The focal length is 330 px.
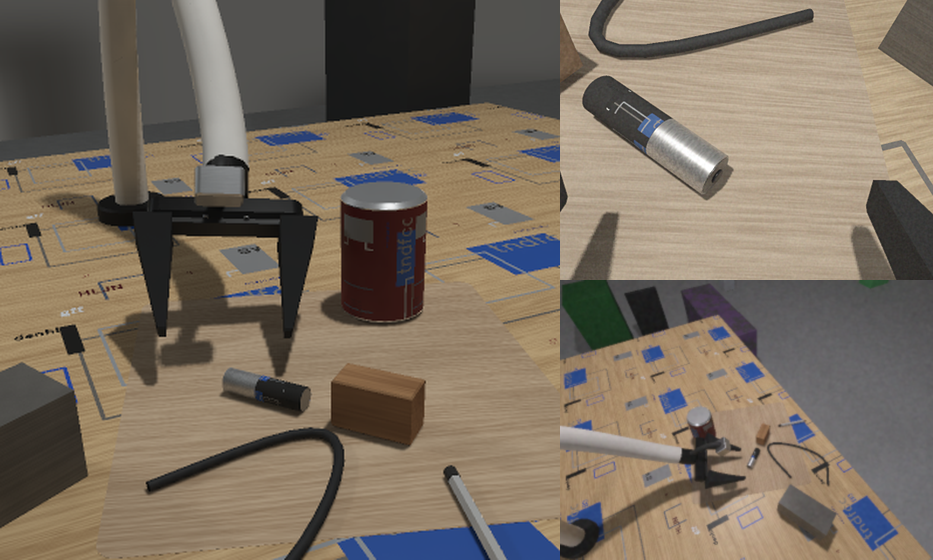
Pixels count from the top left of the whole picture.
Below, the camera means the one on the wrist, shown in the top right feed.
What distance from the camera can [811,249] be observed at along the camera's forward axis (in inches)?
5.06

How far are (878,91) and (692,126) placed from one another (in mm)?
102

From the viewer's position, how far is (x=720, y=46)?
179 mm

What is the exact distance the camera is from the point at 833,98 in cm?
16.9

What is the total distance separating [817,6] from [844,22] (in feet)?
0.07

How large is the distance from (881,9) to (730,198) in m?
0.17

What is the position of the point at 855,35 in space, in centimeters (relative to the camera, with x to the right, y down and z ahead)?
(6.6, -6.3, 19.7)

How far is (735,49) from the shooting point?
179mm

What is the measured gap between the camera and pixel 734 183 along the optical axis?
0.14 metres

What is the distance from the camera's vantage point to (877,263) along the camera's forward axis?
0.13m

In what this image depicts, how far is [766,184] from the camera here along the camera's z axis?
0.460 feet

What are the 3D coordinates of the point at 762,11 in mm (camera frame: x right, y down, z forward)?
(10, -79, 199)

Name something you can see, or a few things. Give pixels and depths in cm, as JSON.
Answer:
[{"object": "battery", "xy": [656, 133], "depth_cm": 12.6}]

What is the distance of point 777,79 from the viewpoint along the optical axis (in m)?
0.17
